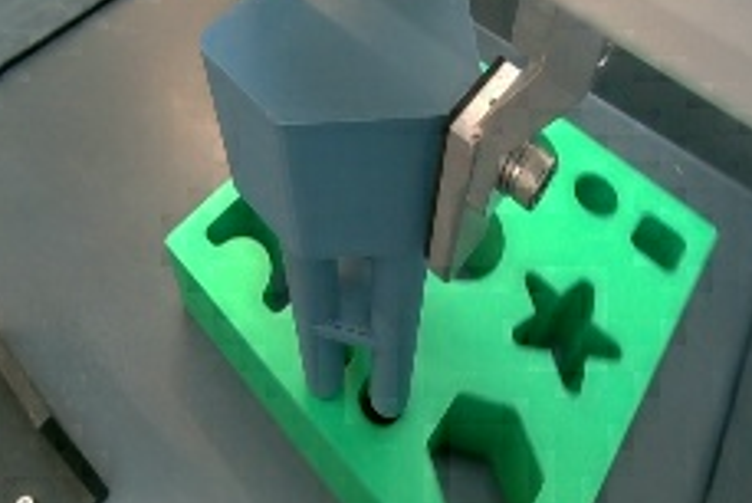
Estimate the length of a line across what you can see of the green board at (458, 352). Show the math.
Real size ≈ 23.7 cm
Endpoints: (316, 466), (660, 192)
Size in the image = √((660 − 316)² + (466 − 192)²) = 440 px
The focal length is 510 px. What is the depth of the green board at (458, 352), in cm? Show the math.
Depth = focal length × real size ÷ size in the image = 510 × 23.7 ÷ 440 = 27.5 cm
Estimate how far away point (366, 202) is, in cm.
13.1
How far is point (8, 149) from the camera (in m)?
0.380
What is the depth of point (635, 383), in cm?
25.0
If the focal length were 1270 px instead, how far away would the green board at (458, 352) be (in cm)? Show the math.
Depth = focal length × real size ÷ size in the image = 1270 × 23.7 ÷ 440 = 68.4 cm
